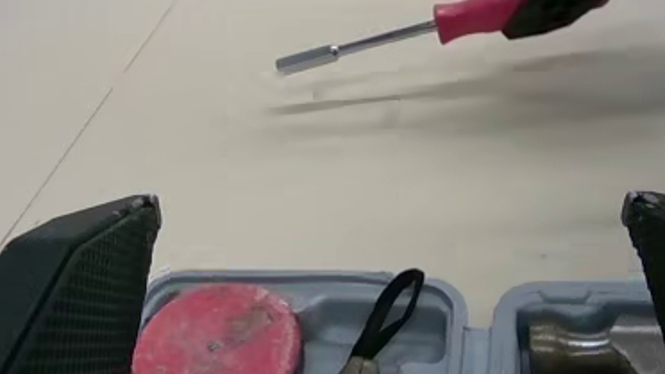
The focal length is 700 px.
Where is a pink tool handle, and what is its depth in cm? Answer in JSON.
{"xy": [487, 13], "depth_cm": 33.8}
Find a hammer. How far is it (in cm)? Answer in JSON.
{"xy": [621, 355], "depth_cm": 20.5}
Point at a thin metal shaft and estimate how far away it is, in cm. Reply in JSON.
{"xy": [324, 54], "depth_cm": 38.6}
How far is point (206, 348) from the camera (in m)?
0.230
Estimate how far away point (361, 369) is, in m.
0.214
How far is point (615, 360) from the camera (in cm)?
20.4
